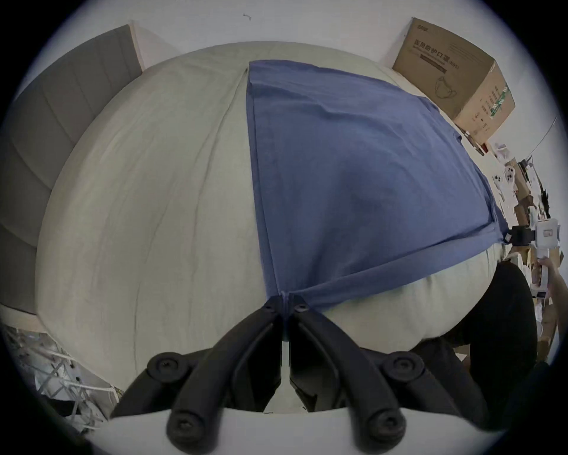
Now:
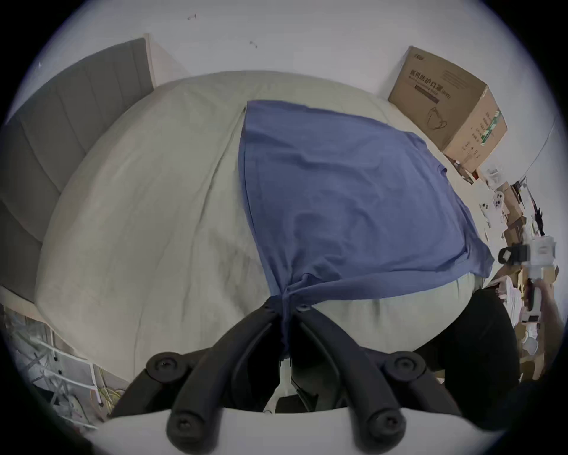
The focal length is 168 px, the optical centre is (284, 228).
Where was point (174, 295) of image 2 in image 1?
[176, 283]
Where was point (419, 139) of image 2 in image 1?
[432, 105]
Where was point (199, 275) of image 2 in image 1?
[208, 252]
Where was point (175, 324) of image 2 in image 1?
[181, 322]
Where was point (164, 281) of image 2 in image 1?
[162, 266]
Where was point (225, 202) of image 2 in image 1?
[235, 157]
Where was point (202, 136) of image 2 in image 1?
[201, 98]
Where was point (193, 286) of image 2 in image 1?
[200, 269]
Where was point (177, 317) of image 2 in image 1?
[182, 312]
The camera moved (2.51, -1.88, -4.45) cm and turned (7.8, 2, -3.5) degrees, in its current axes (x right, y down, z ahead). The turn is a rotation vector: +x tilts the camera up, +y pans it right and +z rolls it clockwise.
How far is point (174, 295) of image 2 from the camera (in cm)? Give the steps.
Same point in image 1: (176, 283)
Lens distortion: too large to triangulate
Estimated depth ~ 14.7 cm
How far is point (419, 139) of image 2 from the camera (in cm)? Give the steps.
Same point in image 1: (432, 105)
Lens distortion: too large to triangulate
Estimated depth ~ 41.7 cm
